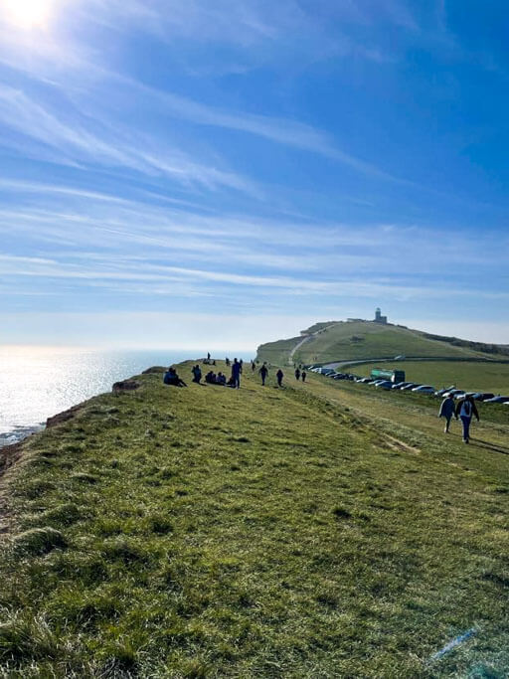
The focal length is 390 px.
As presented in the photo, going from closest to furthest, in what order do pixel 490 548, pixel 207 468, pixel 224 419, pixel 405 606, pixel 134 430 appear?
pixel 405 606, pixel 490 548, pixel 207 468, pixel 134 430, pixel 224 419

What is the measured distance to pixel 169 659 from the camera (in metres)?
5.16

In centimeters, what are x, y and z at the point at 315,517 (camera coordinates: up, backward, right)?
(-464, -1005, 159)

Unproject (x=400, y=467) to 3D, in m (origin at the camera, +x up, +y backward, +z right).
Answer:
(-5.31, -15.97, 6.03)

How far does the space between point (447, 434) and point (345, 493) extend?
16.8 meters

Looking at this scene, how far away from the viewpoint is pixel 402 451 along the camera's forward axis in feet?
64.1

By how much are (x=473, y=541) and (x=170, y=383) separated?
2750 centimetres

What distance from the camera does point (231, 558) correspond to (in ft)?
25.4

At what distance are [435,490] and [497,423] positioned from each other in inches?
1258

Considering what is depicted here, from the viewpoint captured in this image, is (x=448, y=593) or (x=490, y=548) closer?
(x=448, y=593)

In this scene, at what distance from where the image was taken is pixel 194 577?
23.0 ft

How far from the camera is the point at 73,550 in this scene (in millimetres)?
7293

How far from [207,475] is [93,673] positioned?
7.76m

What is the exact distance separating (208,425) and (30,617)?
14332 mm

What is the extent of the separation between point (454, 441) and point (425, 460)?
6502 mm

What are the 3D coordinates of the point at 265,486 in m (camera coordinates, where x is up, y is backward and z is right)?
(-4.57, -11.98, 0.35)

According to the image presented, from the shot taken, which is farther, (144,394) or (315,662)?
(144,394)

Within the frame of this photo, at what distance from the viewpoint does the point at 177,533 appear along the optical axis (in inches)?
335

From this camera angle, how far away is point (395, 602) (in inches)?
270

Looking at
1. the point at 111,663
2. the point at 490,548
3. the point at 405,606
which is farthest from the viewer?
the point at 490,548

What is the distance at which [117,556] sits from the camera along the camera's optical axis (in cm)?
732

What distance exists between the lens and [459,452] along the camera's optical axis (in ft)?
65.5
